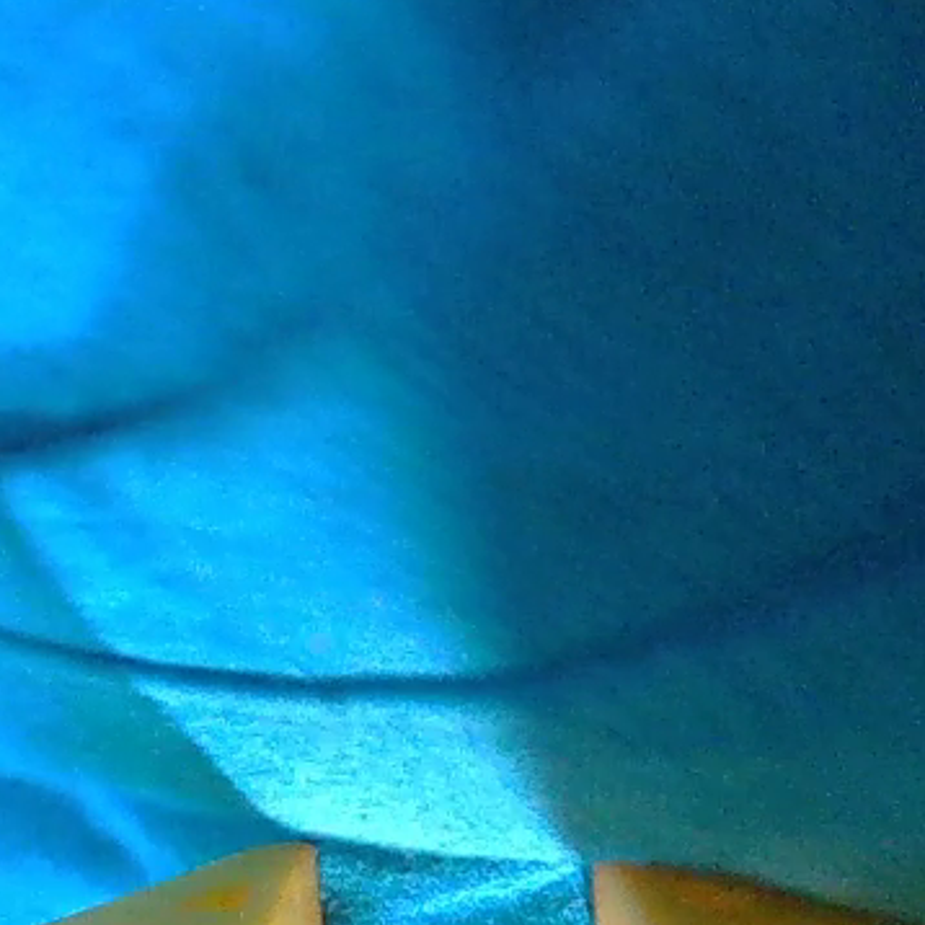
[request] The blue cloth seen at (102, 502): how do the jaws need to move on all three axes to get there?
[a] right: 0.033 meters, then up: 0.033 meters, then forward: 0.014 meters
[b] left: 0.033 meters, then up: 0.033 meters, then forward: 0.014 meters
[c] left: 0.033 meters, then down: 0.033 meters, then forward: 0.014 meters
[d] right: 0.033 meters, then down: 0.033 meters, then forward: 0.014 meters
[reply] b
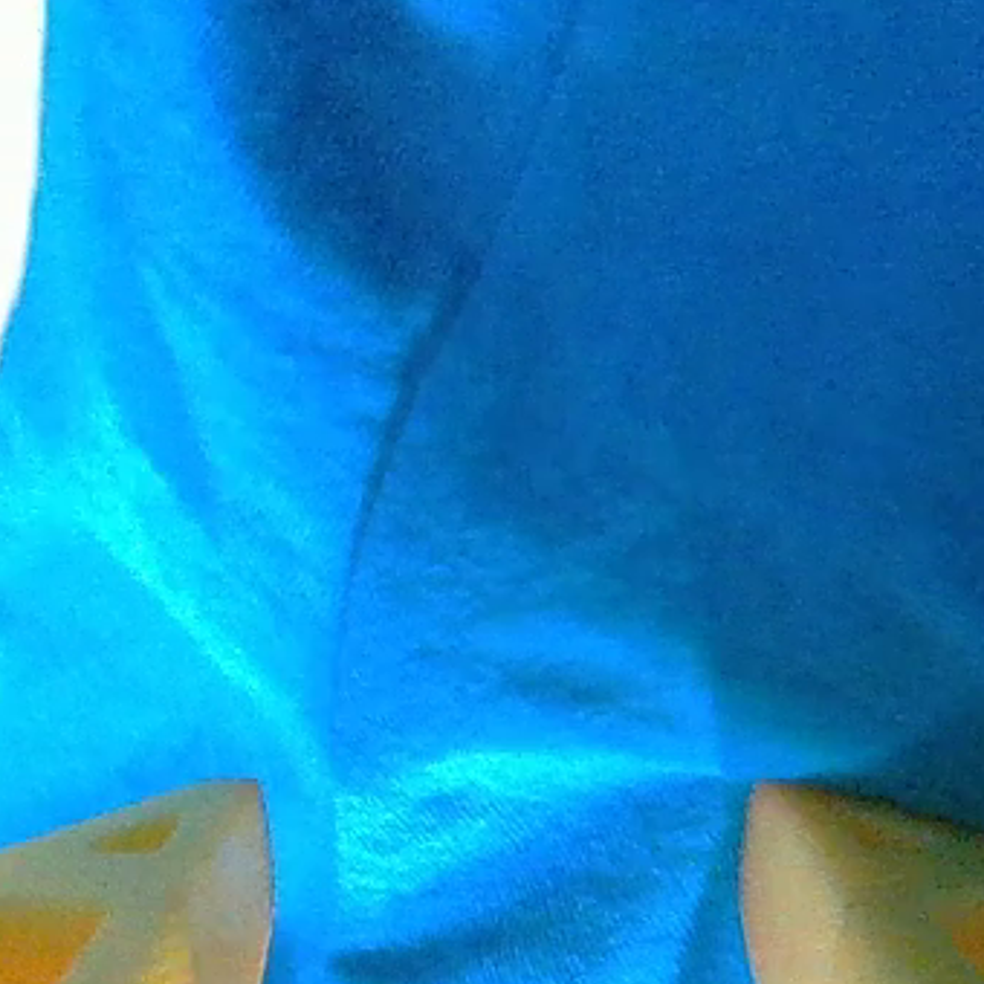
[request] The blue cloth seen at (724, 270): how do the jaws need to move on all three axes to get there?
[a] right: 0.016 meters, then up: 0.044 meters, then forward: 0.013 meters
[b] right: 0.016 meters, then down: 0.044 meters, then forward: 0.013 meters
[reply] a
